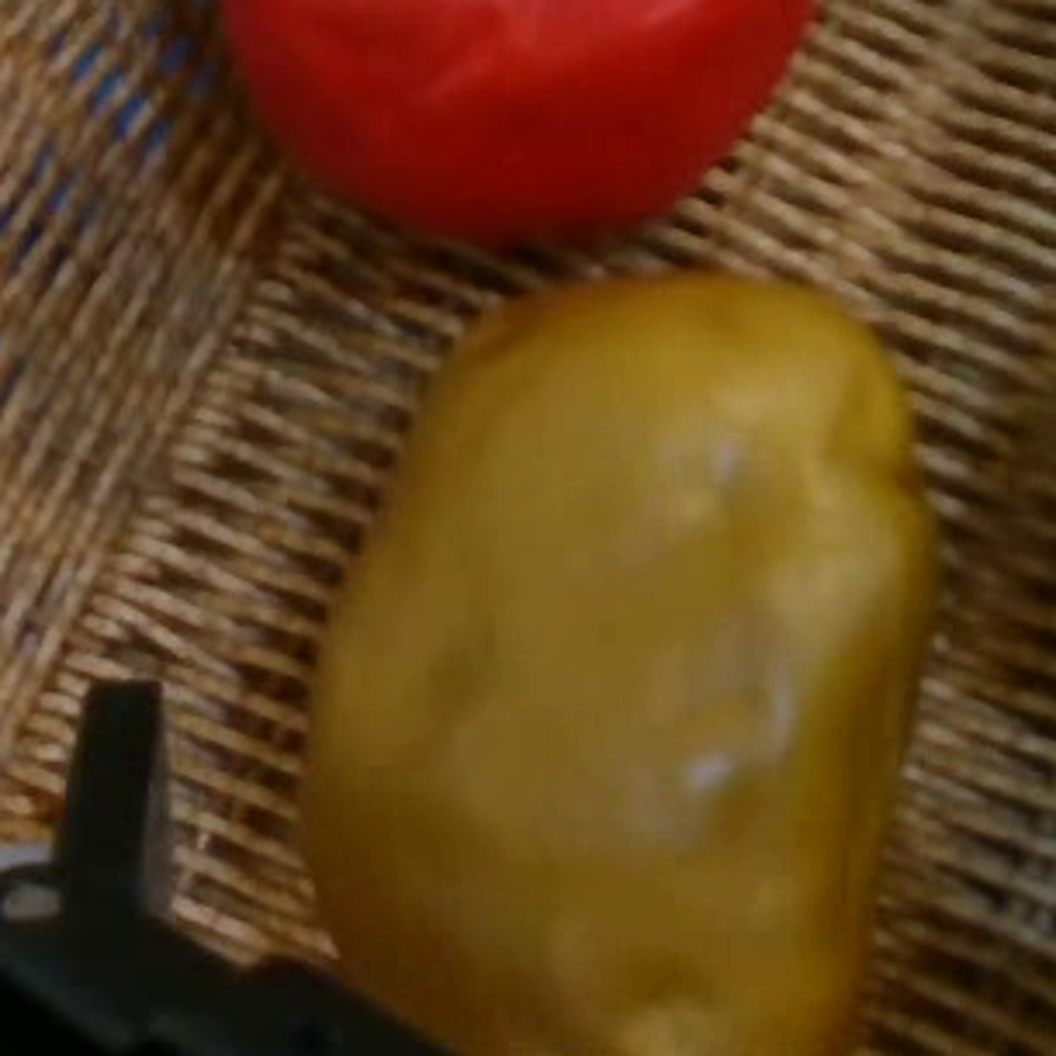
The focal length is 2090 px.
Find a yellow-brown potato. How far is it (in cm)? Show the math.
Pixel: (628, 656)
Endpoints: (327, 623), (909, 732)
Span in the image = sqrt((909 - 327)^2 + (732 - 623)^2) = 592 px
Physical span ≈ 5.6 cm
Depth = focal length * physical span / span in the image = 2090 * 5.6 / 592 = 19.8 cm
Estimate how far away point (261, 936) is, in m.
0.24
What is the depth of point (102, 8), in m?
0.26
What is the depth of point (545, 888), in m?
0.19
